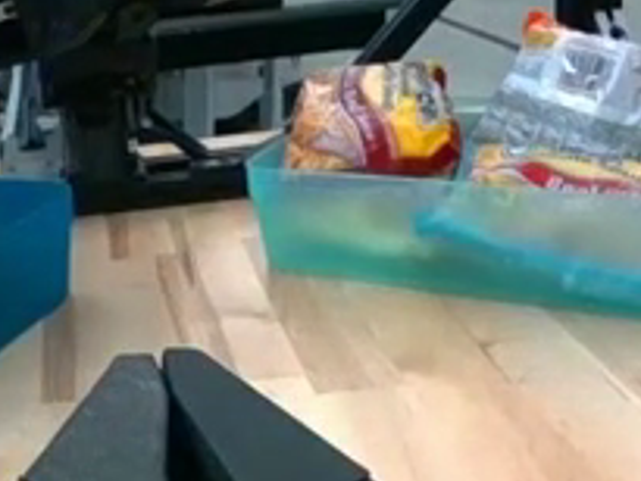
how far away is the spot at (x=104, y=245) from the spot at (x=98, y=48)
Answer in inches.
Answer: 5.5 in
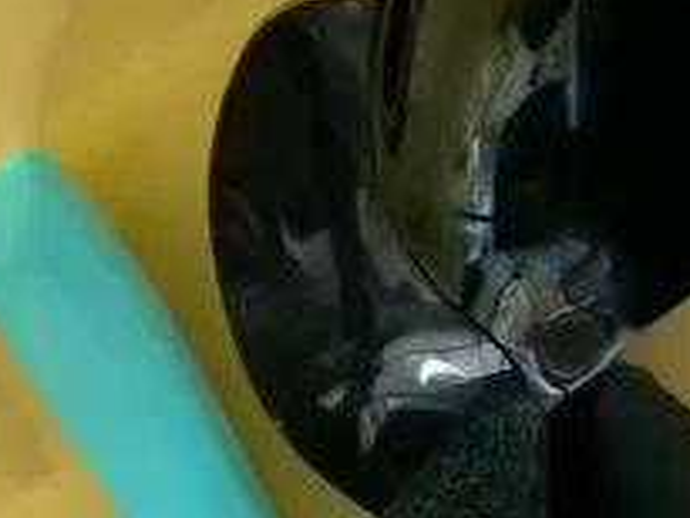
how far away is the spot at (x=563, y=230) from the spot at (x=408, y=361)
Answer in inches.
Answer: 1.0 in
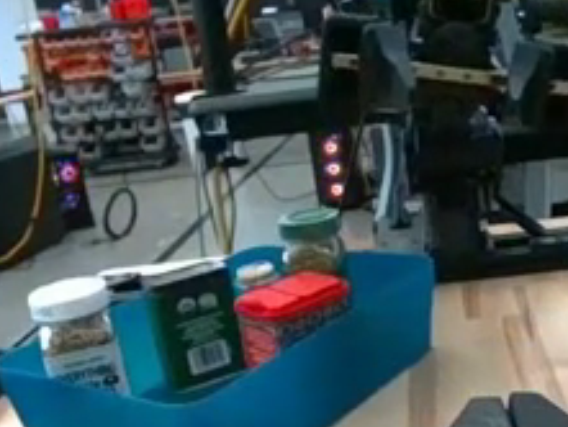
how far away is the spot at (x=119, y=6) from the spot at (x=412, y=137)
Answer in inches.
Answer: 174.3 in
